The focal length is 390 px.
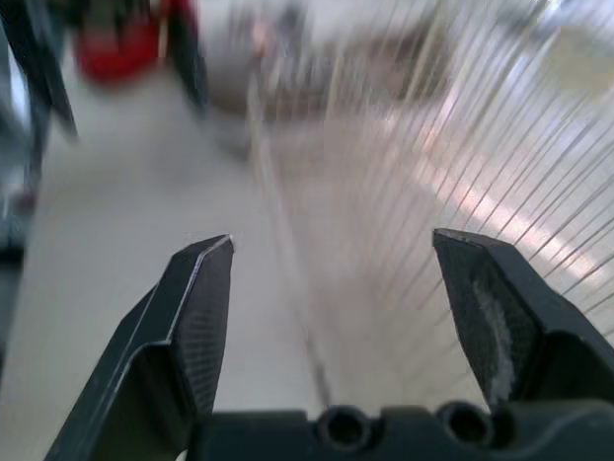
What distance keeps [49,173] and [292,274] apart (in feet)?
0.760

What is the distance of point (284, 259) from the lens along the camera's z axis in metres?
0.308

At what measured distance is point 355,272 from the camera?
1.005ft

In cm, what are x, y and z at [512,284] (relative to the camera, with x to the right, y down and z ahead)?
(3.6, 1.0, 6.7)

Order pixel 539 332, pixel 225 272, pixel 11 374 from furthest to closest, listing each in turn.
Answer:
1. pixel 11 374
2. pixel 225 272
3. pixel 539 332

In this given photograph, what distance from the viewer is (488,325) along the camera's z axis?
7.3 cm

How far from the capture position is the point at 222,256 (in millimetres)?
91

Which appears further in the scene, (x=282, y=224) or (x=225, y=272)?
(x=282, y=224)

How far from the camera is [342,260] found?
0.312 meters

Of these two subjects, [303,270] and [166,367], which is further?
[303,270]

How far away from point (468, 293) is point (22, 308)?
11.85 inches

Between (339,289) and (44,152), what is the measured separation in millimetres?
289

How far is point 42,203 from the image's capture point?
12.48 inches

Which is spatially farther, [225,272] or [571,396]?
[225,272]

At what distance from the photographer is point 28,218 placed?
1.011 feet

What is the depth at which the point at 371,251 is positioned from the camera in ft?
1.045

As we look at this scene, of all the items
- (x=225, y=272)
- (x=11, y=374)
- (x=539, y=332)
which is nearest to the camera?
(x=539, y=332)

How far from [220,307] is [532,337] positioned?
6.1 centimetres

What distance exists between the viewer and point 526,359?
63 millimetres

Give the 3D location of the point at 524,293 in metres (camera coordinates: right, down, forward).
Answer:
(0.037, 0.011, 0.065)

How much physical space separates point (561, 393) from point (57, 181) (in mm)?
378

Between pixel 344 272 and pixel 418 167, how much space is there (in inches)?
5.14

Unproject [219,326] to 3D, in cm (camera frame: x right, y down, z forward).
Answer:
(-1.9, 2.1, 8.4)
